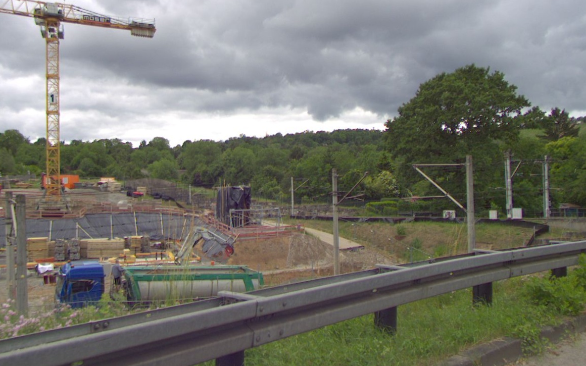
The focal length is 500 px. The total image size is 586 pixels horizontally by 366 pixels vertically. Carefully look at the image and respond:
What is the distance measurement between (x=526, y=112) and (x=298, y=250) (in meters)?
36.2

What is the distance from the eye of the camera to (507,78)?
2754 inches

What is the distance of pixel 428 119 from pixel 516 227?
20187 mm

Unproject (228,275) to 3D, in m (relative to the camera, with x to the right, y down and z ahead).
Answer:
(-3.67, 5.01, 27.96)

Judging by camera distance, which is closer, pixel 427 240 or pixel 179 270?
pixel 179 270

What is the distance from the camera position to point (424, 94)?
248 ft

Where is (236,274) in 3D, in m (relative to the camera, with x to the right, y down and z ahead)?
(-3.21, 4.98, 28.27)

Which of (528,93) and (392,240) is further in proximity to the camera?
(528,93)

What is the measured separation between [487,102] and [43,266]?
170ft

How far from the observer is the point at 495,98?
65.8m

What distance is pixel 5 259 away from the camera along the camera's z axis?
5015 cm

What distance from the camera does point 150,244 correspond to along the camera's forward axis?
55.1 metres

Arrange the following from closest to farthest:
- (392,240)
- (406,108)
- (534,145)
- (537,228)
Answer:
(537,228)
(392,240)
(534,145)
(406,108)

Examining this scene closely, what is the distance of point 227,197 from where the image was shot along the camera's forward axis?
57.6m

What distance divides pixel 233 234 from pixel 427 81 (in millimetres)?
37905

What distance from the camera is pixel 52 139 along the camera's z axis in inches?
2582

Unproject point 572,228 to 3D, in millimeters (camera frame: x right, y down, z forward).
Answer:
(24185, 3847, 48685)

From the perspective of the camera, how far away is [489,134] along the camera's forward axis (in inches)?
2721

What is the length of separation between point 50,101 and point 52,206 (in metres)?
14.2

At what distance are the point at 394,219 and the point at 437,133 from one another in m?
24.4

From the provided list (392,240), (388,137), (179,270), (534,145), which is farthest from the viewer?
(388,137)

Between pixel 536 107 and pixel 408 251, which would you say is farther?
pixel 536 107

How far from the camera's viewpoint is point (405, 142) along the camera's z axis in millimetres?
69568
